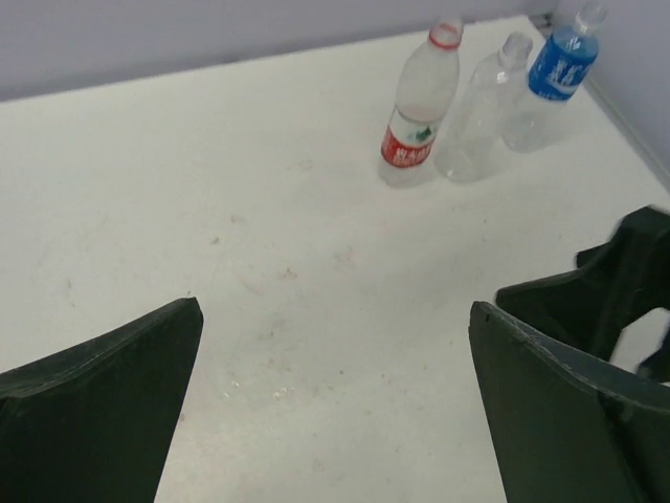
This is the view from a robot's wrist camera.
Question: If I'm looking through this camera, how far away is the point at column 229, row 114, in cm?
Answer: 63.0 centimeters.

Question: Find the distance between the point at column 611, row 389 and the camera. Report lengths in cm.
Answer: 7.6 centimeters.

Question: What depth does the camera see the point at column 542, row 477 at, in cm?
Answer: 9.1 centimeters.

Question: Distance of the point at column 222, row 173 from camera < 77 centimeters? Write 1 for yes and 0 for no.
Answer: 1

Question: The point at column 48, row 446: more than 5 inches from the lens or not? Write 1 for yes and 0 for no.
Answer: 0

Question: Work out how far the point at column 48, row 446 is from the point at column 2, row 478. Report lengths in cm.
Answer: 0.9 centimeters.

